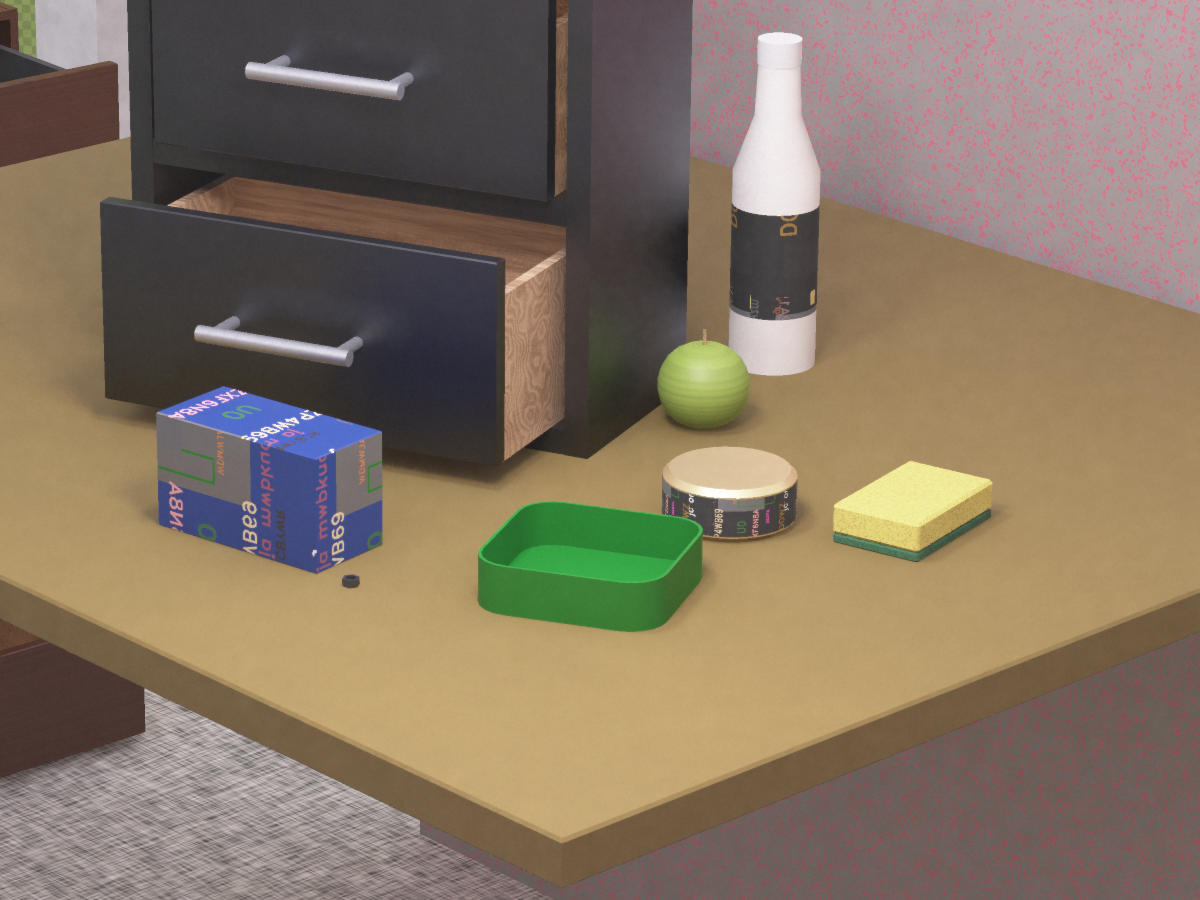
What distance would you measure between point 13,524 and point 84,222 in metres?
0.624

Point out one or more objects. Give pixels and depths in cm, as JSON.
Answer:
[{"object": "tray", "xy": [590, 566], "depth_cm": 278.0}, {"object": "sponge", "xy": [912, 511], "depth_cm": 281.1}]

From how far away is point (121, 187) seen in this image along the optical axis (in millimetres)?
3512

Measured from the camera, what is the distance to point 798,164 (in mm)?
3076

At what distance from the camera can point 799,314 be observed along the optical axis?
10.207ft

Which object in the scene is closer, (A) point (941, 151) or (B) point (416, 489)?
(B) point (416, 489)

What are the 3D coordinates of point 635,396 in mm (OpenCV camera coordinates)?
(24, -36, 3021)

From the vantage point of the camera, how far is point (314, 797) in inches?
164.42

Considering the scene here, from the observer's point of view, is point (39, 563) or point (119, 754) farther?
point (119, 754)

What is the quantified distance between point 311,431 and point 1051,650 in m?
0.475

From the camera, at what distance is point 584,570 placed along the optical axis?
277.4 cm

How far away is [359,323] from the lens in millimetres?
2905

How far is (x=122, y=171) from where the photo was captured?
3.551m

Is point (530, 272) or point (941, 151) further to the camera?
point (941, 151)

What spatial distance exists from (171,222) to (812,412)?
1.481 ft

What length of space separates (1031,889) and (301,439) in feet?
3.250

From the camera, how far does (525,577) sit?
2700 millimetres

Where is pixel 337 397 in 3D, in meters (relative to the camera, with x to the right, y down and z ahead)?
(-0.169, -0.034, 2.930)
